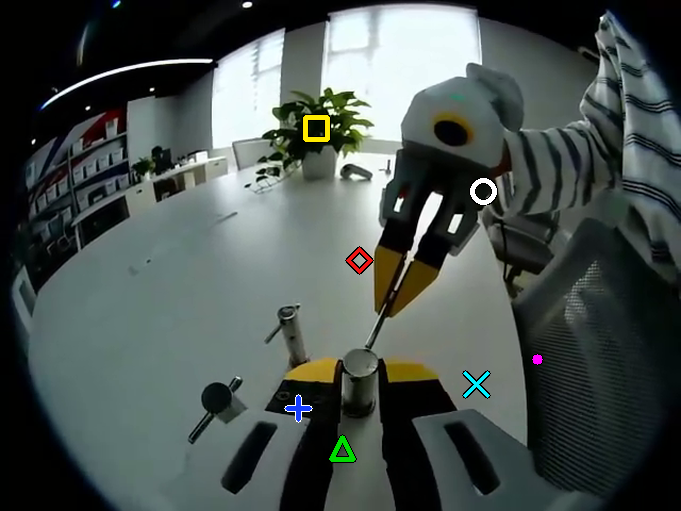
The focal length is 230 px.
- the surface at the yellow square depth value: 70.3 cm
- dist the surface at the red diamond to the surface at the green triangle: 24.8 cm
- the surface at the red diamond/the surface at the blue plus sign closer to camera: the surface at the blue plus sign
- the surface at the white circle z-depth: 14.8 cm
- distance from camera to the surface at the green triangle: 11.6 cm
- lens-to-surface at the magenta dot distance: 16.9 cm
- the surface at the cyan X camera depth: 15.7 cm
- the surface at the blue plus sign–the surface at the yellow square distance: 83.7 cm
